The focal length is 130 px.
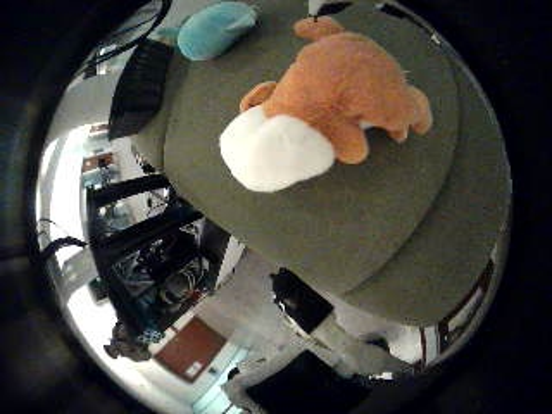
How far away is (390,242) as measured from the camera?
0.14 metres

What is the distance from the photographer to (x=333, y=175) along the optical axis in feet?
0.49

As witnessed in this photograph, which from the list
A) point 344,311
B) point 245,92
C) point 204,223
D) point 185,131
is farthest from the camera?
point 344,311

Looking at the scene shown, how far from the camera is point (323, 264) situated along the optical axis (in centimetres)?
19.1

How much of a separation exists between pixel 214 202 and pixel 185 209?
21.6 cm

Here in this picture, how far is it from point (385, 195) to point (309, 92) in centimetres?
15.3

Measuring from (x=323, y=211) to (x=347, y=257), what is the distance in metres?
0.09

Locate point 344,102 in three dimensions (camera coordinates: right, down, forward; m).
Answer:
(0.036, -0.052, 0.051)

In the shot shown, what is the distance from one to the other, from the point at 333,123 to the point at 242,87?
179mm

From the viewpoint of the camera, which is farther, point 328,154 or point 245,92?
point 245,92

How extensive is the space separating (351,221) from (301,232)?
7.3cm

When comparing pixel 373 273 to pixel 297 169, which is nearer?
pixel 297 169

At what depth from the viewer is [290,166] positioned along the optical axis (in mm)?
70

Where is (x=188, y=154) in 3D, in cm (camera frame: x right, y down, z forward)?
(-17.7, -10.1, 22.8)

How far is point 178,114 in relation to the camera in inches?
8.30

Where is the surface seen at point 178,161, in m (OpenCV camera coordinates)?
(-0.223, -0.098, 0.250)

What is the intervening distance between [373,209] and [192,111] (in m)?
0.35

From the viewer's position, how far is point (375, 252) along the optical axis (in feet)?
0.51

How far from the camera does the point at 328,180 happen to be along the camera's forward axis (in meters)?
0.15

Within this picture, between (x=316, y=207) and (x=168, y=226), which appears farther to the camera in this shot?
(x=168, y=226)

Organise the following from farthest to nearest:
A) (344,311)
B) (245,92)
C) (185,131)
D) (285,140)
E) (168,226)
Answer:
(344,311), (168,226), (185,131), (245,92), (285,140)

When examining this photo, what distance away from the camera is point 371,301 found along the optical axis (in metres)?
0.17

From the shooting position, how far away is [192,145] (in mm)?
217
